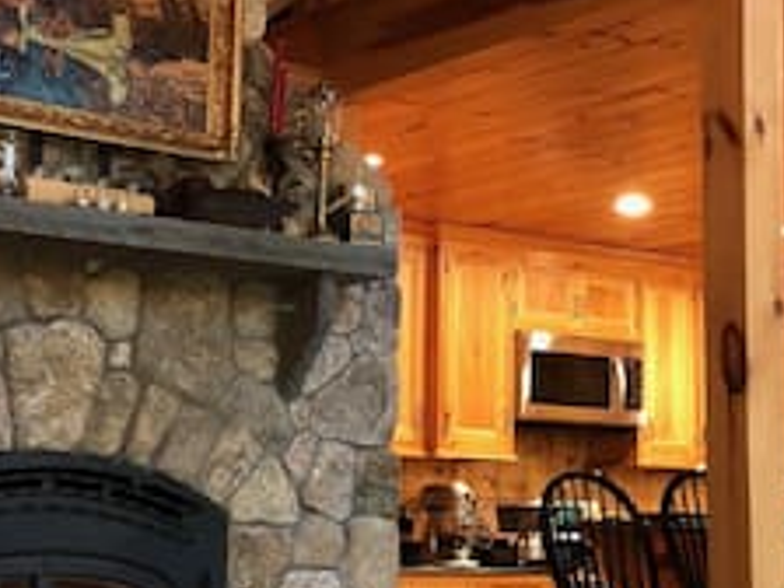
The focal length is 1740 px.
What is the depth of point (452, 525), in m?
7.20
